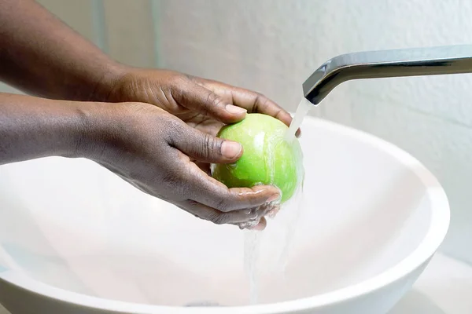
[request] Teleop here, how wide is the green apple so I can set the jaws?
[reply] My estimate is 7.6 centimeters.
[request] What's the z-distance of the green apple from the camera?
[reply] 70.1 centimeters from the camera.
